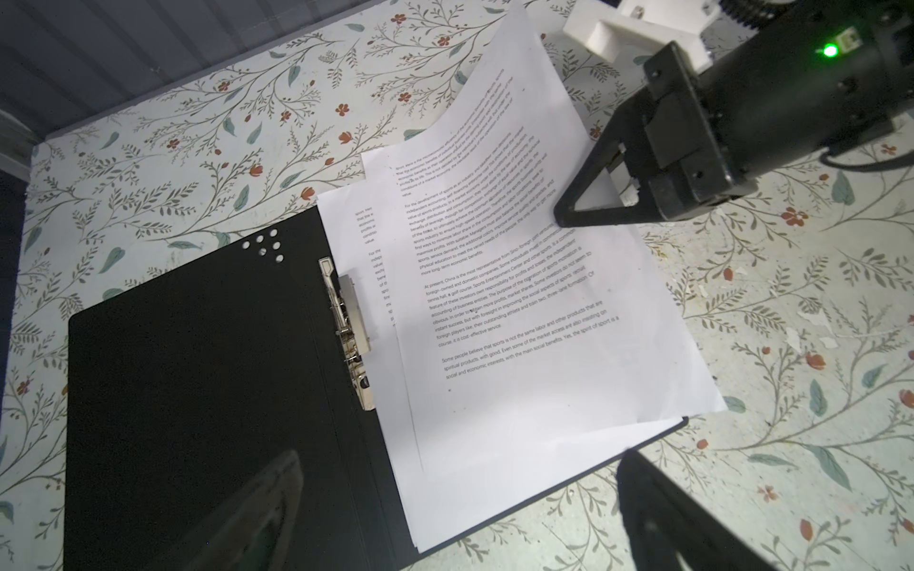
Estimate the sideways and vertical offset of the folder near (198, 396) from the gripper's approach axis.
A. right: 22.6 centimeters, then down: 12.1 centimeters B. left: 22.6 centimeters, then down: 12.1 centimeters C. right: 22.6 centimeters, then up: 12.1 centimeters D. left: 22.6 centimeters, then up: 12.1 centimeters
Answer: B
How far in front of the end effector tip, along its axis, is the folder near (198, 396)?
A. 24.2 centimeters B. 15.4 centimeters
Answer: B
